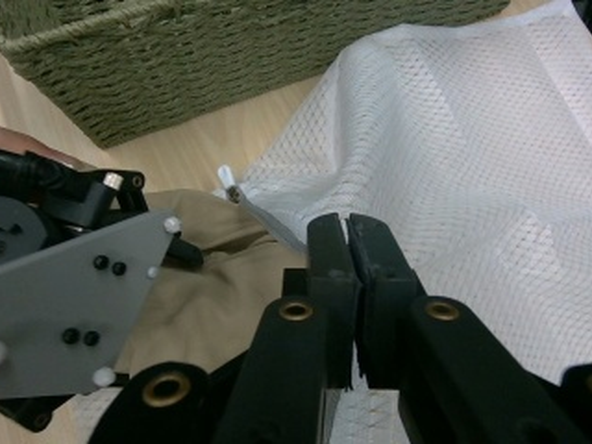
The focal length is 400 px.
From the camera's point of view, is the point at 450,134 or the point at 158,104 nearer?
the point at 158,104

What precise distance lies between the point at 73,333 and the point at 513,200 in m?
0.308

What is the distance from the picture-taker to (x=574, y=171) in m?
0.320

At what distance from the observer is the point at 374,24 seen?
29.9cm

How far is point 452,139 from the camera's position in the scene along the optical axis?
0.322 meters

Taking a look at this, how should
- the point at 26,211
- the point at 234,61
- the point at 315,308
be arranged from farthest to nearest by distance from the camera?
the point at 234,61, the point at 26,211, the point at 315,308

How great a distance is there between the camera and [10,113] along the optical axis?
0.312 m

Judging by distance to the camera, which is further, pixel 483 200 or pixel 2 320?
pixel 483 200

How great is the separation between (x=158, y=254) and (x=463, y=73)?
0.309m

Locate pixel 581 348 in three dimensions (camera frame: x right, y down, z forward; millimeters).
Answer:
(206, 91, 281)

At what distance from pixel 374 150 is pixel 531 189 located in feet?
0.471

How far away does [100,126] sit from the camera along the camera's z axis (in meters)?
0.279

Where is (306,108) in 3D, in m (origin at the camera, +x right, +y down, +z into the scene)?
(0.008, -0.087, 0.306)

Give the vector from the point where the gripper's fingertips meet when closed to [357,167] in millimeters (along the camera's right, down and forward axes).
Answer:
(28, -42, 146)

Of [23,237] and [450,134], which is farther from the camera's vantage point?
[450,134]

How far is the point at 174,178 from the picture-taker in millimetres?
305

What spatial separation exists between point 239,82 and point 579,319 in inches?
12.04

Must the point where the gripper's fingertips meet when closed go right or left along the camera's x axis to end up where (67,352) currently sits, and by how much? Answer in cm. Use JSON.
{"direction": "left", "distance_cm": 7.5}

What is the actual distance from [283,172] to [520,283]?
0.632 ft

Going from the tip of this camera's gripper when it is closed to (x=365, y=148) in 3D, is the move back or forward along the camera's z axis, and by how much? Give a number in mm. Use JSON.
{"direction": "forward", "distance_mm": 154}

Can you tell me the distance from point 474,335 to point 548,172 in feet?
1.033

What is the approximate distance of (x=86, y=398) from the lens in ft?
0.875

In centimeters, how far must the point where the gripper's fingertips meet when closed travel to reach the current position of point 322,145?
20.1

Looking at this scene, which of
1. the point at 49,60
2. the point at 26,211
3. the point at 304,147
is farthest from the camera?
the point at 304,147

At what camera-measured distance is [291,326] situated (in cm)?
6.7

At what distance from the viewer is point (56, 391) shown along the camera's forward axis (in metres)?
0.111

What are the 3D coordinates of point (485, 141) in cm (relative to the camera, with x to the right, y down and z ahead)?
(15.5, -6.6, 32.3)
